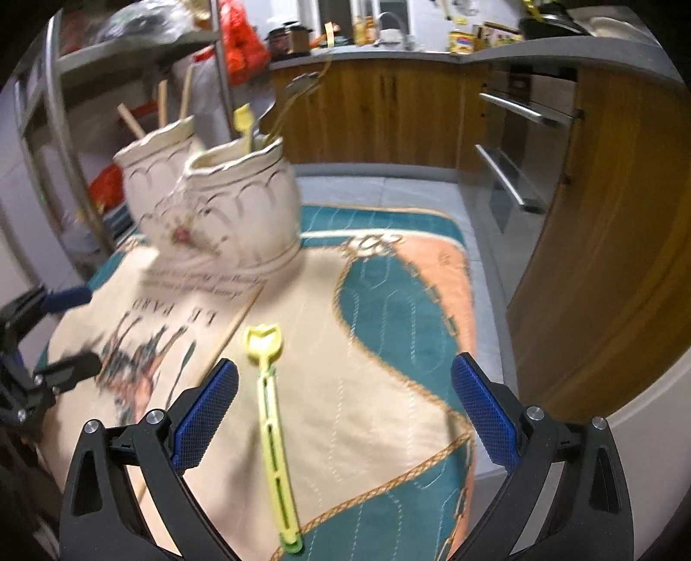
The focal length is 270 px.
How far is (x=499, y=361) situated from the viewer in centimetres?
63.3

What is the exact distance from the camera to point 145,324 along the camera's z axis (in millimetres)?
180

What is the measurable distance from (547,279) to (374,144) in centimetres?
126.8

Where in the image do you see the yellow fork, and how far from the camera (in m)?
(270,427), 0.122 m

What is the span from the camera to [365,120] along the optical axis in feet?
4.199

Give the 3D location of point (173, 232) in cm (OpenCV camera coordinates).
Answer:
(-14.7, -4.5, 18.9)

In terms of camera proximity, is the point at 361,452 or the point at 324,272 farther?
the point at 324,272

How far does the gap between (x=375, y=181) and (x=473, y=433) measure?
1.541 meters

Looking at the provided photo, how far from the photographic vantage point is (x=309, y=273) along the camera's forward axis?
0.690ft

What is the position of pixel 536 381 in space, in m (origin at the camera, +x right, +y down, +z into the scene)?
(0.388, 0.196, 0.415)

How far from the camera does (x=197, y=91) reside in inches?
26.56

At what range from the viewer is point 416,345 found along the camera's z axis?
0.510ft

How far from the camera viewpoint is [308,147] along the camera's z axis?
146.1 centimetres

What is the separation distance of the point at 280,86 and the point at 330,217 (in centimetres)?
146.1

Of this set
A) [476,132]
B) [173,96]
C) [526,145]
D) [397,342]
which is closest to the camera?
[397,342]

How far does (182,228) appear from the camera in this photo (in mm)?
188

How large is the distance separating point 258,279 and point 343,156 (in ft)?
4.848

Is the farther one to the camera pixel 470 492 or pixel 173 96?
pixel 173 96
